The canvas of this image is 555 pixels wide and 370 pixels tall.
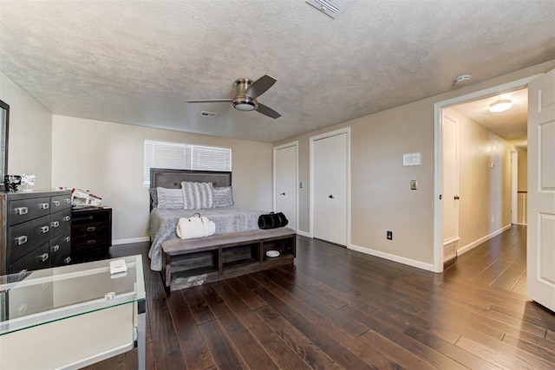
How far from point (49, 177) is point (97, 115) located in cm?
125

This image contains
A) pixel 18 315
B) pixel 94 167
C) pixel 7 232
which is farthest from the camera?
pixel 94 167

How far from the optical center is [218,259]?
253cm

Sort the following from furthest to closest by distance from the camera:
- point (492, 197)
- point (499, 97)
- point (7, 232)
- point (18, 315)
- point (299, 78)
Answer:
point (492, 197) → point (499, 97) → point (299, 78) → point (7, 232) → point (18, 315)

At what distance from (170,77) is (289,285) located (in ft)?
8.60

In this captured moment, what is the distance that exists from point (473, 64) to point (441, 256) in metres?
2.20

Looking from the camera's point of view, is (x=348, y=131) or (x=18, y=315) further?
(x=348, y=131)

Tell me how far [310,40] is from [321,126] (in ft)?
8.80

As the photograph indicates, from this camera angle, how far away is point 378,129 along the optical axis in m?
3.47

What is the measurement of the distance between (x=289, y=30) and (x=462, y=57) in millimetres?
1623

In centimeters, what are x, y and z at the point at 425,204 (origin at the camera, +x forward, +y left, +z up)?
(290, -198, -25)

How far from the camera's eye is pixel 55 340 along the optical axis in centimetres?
104

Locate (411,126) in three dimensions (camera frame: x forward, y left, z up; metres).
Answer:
(3.07, -1.90, 0.82)

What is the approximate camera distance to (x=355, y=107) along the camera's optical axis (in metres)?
3.24

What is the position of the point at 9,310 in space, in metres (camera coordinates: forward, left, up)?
(0.97, 1.20, -0.56)

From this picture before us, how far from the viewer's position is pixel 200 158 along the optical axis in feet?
16.0

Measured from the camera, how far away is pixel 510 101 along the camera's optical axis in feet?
9.89

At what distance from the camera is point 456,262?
10.4 ft

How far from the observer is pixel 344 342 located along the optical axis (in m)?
1.52

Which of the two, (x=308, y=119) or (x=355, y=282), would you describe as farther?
(x=308, y=119)

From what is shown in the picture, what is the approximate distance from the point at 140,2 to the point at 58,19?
0.69 metres

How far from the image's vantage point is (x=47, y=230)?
2166 millimetres

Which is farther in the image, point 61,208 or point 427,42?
point 61,208
